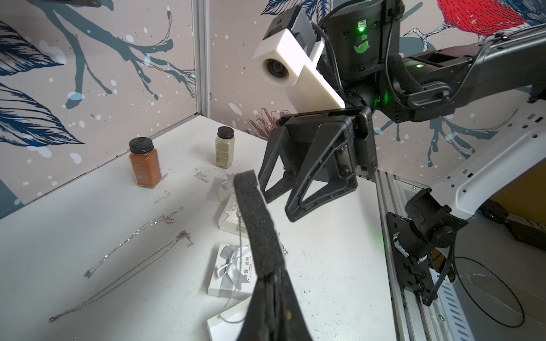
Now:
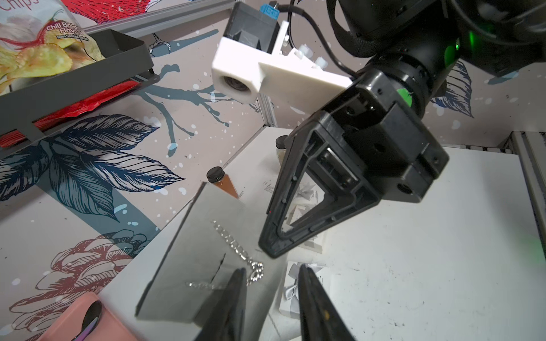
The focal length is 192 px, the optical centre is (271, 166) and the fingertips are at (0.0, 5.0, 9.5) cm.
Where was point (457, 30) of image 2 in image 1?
[379, 90]
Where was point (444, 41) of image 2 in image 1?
[375, 94]
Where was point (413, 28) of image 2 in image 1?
[361, 81]
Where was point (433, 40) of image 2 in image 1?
[370, 92]
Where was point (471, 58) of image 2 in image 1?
[384, 109]
